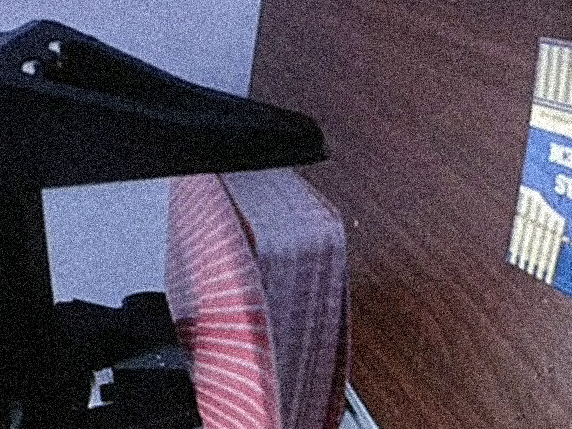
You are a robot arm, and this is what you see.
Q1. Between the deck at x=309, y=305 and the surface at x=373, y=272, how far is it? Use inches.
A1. It comes to 10.9 in.

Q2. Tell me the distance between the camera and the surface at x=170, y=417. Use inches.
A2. Close to 5.8 in.

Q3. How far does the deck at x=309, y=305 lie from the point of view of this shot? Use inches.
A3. It's roughly 4.1 in from the lens.

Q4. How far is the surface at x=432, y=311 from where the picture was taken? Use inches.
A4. Estimated at 12.7 in.

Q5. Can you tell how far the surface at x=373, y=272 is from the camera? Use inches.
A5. Close to 14.8 in.

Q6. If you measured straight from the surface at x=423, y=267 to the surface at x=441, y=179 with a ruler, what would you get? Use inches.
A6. Looks like 2.0 in.

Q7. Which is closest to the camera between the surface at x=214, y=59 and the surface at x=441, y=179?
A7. It's the surface at x=441, y=179.

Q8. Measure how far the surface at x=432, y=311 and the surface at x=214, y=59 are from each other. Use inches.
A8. Somewhere around 13.6 in.

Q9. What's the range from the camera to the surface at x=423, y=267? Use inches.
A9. The surface at x=423, y=267 sits about 12.9 in away.

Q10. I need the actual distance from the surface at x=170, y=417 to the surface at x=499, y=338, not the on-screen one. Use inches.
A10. My estimate is 7.2 in.

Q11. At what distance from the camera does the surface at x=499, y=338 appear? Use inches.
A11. About 10.8 in.

